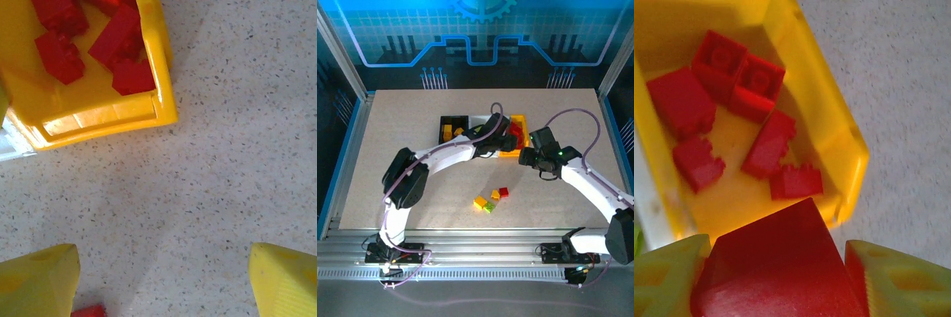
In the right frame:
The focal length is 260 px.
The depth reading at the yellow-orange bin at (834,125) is 169 mm.
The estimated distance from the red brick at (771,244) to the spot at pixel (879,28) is 321 mm.
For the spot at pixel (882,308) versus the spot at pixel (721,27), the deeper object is the spot at pixel (721,27).
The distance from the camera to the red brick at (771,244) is 81 mm.
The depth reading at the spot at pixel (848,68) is 283 mm.
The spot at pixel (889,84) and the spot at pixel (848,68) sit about 54 mm from each other.
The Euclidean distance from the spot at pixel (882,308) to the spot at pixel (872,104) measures 247 mm.
